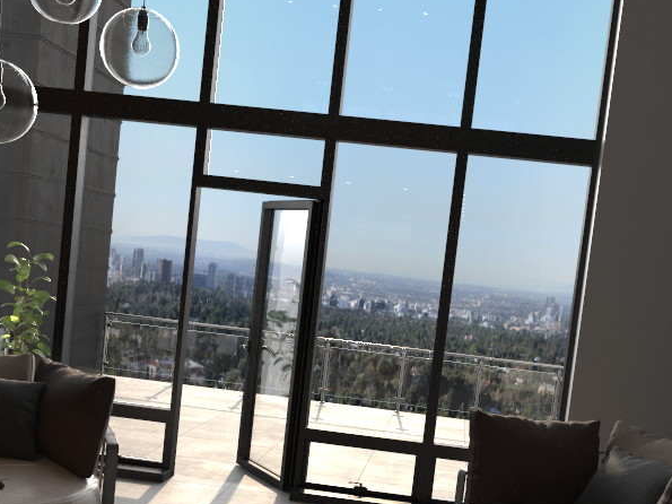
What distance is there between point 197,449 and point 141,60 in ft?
17.0

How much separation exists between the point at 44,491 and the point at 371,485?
2.66m

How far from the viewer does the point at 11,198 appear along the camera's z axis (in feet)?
22.6

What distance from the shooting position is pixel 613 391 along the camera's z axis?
6.09 metres

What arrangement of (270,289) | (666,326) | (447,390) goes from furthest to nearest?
1. (270,289)
2. (447,390)
3. (666,326)

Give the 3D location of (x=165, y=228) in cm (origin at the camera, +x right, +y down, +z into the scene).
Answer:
(-115, -15, 676)

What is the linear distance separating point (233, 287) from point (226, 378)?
1323 centimetres

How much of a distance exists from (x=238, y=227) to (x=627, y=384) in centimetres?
1899

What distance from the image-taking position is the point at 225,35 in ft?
22.1

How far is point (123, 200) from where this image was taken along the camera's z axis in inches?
268

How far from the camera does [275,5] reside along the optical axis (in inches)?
264

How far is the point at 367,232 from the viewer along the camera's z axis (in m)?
6.59

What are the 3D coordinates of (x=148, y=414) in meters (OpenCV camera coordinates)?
(-1.27, 1.09, 6.63)

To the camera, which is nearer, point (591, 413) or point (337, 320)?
point (591, 413)

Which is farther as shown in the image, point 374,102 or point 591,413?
point 374,102

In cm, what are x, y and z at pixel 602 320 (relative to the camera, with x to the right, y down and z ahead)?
(166, 43, 611)

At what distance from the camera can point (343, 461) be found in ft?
21.4

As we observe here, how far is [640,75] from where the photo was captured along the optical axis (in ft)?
20.1

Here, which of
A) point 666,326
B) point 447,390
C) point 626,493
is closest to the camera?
point 626,493

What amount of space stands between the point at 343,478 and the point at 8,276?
2.70 m

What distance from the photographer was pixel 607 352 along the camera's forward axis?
6103 mm

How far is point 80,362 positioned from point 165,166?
57.5 inches

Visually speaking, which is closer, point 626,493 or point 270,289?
point 626,493
